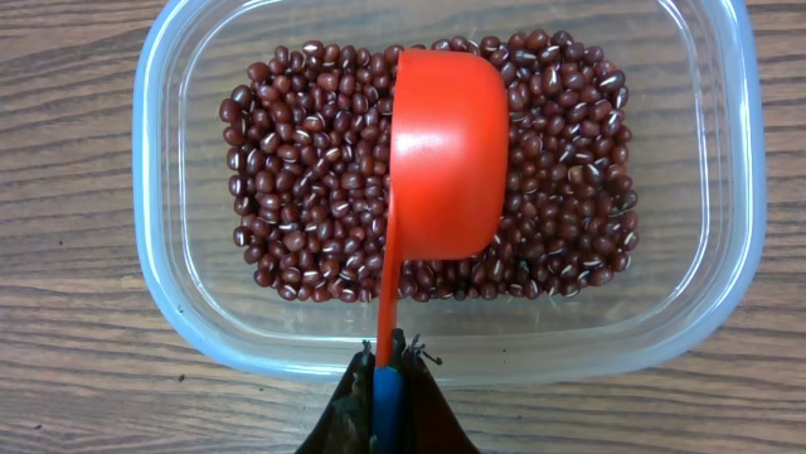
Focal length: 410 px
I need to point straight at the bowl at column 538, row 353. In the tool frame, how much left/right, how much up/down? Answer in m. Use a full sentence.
To line the gripper up with the bowl at column 538, row 353 in its own frame, it should move 0.057 metres to the right and 0.046 metres down.
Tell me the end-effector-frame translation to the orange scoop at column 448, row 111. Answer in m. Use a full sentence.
The displacement from the fingertips to the orange scoop in the end-effector frame is 0.012 metres to the right, 0.055 metres up and 0.030 metres forward.
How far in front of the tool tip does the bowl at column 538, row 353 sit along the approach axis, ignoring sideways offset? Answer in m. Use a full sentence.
Ignoring sideways offset, the bowl is ahead of the fingertips along the tool axis by 0.059 metres.
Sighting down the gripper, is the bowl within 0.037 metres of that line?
no
